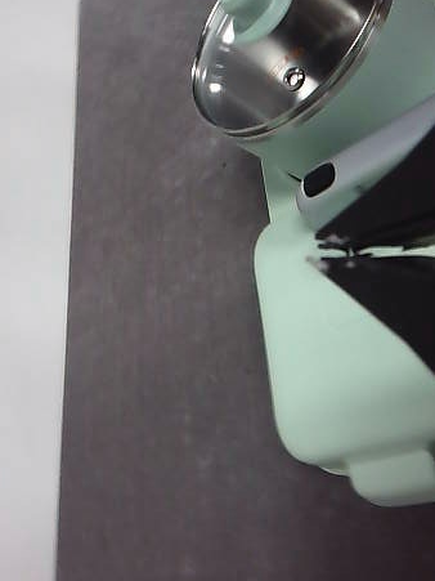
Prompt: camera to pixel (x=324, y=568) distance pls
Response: 41 cm

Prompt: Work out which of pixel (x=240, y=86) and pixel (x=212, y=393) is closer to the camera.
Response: pixel (x=240, y=86)

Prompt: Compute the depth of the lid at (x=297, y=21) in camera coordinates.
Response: 41 cm

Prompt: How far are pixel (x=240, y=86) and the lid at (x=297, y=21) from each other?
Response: 6 cm

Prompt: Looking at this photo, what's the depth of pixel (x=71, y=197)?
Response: 83 cm

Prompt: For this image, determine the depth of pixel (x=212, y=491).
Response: 50 cm

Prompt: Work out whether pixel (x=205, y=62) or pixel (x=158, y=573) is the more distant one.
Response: pixel (x=158, y=573)

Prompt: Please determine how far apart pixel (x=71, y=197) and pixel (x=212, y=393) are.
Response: 43 cm

